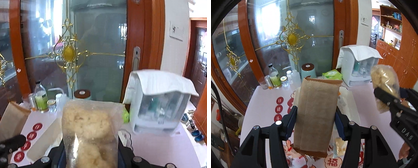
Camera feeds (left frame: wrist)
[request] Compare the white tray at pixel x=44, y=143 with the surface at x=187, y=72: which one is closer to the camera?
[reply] the white tray at pixel x=44, y=143
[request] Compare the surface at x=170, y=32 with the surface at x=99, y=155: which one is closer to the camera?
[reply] the surface at x=99, y=155
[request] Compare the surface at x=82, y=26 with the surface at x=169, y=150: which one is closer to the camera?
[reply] the surface at x=169, y=150
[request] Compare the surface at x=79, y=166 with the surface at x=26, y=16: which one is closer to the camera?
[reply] the surface at x=79, y=166
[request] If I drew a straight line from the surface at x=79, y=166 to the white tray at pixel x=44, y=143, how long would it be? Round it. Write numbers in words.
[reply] sixteen inches
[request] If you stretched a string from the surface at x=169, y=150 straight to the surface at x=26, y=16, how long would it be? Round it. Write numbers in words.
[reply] forty-one inches
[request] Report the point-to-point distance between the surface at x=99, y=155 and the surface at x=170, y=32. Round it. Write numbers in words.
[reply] twenty-four inches
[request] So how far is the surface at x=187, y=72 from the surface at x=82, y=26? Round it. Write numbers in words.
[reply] one hundred nineteen inches
